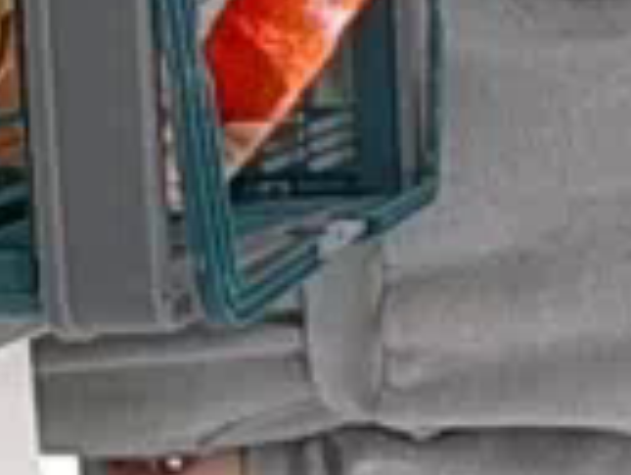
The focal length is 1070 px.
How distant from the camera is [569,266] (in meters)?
0.656

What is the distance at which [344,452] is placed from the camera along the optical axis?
0.810 metres

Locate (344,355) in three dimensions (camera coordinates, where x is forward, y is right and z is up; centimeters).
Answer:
(69.8, 2.2, -7.6)

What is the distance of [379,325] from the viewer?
2.262ft

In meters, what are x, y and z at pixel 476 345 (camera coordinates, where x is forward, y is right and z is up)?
(0.667, 0.103, -0.068)

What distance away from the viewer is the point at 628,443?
0.738 meters

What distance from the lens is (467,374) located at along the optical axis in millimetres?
675

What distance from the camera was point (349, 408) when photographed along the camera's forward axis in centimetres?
71.6

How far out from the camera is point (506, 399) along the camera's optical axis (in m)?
0.675

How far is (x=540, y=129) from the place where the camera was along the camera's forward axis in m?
0.659

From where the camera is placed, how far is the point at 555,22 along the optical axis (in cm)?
67.4
